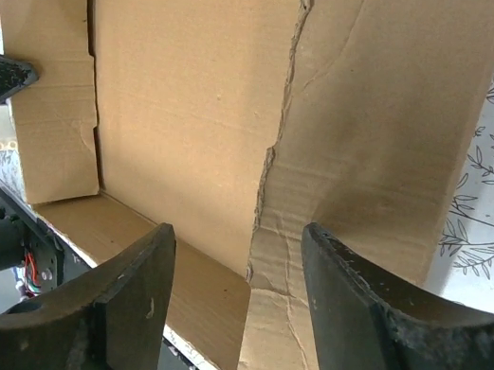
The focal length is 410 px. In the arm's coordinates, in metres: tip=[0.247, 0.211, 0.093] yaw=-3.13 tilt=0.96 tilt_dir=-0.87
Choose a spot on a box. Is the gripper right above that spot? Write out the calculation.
Box: pixel (214, 54)
Where the gripper would land: (254, 224)
Offset right in the picture ≈ -0.088 m
Offset up in the picture ≈ 0.074 m
Picture right, in the arm's axes = (cos(yaw), sin(yaw)) = (cos(-3.13), sin(-3.13)) = (-1.000, -0.012)
Picture up, in the arm's axes = (-sin(yaw), cos(yaw)) = (0.012, -1.000)
Move = offset right · picture right + offset up · picture up = -0.088 · (-1.000, -0.012) + 0.074 · (0.012, -1.000) = (0.089, -0.073) m
Goal = tip + move = (0.247, 0.211) + (0.089, -0.073) = (0.336, 0.138) m
Length of the move = √(0.089² + (-0.073)²) = 0.115 m
Lined up (within 0.02 m)? 0.115 ≥ 0.02, so no
